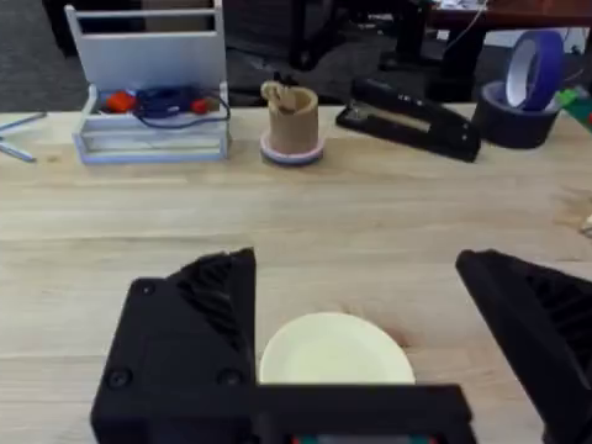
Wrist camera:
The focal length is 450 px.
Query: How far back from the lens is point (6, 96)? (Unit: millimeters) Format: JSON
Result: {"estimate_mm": 2540}
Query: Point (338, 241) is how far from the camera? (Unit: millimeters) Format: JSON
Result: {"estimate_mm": 458}
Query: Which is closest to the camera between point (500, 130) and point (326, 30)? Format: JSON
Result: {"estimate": "point (500, 130)"}
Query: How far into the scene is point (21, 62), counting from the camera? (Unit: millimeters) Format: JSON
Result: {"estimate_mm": 2899}
